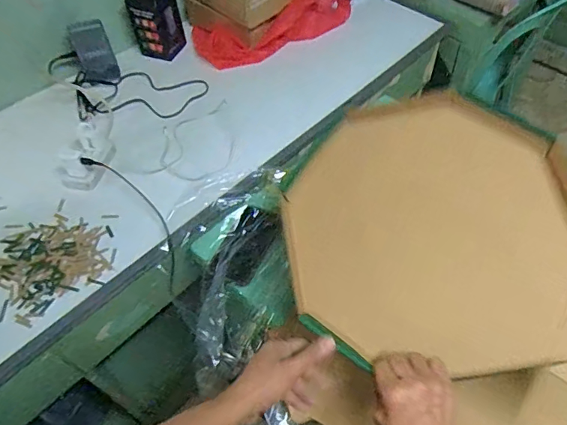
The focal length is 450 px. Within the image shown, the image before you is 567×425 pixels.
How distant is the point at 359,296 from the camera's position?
0.599 metres

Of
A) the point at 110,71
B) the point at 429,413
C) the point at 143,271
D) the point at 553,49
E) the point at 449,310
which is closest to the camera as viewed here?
the point at 429,413

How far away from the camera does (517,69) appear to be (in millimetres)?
1551

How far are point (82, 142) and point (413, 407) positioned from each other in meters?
0.792

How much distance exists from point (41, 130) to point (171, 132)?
43.8 cm

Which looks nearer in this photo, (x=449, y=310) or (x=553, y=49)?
(x=449, y=310)

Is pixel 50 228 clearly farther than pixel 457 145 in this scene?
Yes

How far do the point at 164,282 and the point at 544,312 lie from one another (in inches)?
25.40

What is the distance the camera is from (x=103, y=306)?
797 mm

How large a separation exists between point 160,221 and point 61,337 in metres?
0.242

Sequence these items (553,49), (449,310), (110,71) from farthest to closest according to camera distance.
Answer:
(553,49) > (110,71) > (449,310)

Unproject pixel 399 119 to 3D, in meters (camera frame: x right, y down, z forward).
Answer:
(0.160, -0.128, 0.598)

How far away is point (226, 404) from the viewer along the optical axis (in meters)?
0.456

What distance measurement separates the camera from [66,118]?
127.2 cm

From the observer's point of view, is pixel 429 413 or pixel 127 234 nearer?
pixel 429 413

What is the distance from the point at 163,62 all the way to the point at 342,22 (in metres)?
0.486

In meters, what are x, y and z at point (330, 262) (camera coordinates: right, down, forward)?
(0.065, 0.068, 0.600)

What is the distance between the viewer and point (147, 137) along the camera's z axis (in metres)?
0.987

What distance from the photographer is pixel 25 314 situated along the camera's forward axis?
764 millimetres

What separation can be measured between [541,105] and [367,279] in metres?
2.030

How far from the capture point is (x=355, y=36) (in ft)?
4.004

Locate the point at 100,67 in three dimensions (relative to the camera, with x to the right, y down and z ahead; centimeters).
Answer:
(-42.3, -34.2, 109.2)

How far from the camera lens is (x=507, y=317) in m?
0.550
